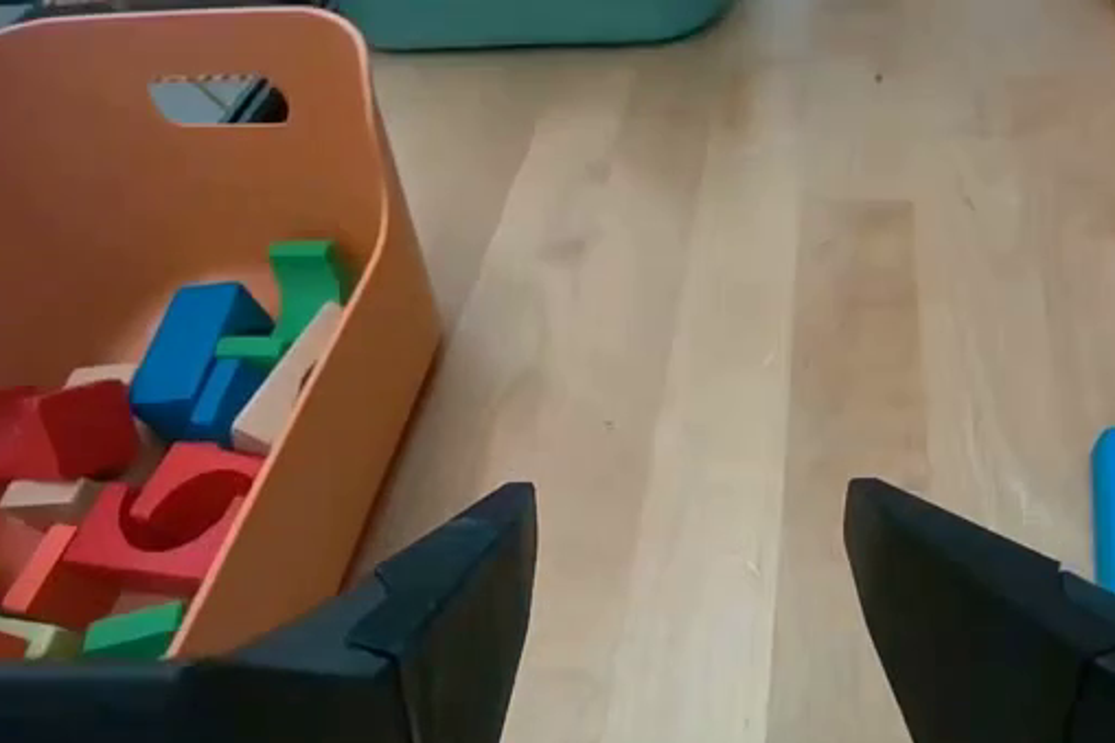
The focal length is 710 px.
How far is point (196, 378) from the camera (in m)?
0.264
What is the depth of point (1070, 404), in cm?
24.4
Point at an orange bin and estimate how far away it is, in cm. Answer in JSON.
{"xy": [97, 204], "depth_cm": 29.0}
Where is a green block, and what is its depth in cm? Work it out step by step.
Pixel: (309, 281)
Endpoints: (258, 363), (324, 242)
Apparent span = √((324 − 258)² + (363 − 242)²) = 138 px
Actual span ≈ 5.5 cm
Depth = focal length × actual span ÷ apparent span = 710 × 5.5 ÷ 138 = 28.3 cm
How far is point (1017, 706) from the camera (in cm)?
6.7
